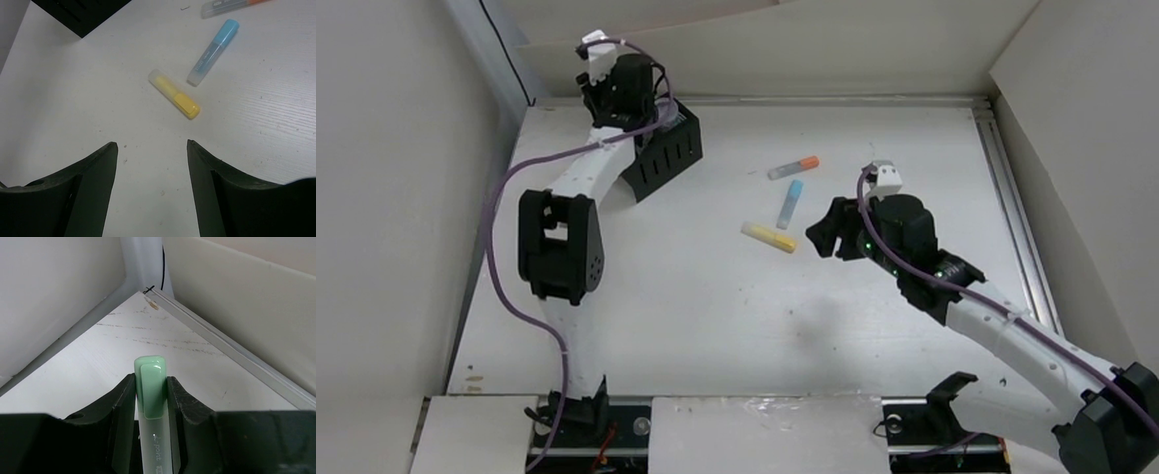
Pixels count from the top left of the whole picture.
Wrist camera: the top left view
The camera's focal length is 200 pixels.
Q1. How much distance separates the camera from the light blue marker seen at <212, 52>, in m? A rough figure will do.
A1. Close to 0.32 metres.

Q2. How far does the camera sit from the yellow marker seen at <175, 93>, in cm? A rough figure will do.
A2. I'd say 33 centimetres.

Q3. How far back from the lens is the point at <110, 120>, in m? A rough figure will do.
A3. I'd say 0.39 metres.

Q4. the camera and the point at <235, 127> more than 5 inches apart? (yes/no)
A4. Yes

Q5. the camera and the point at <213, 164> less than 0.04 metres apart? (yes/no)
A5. No

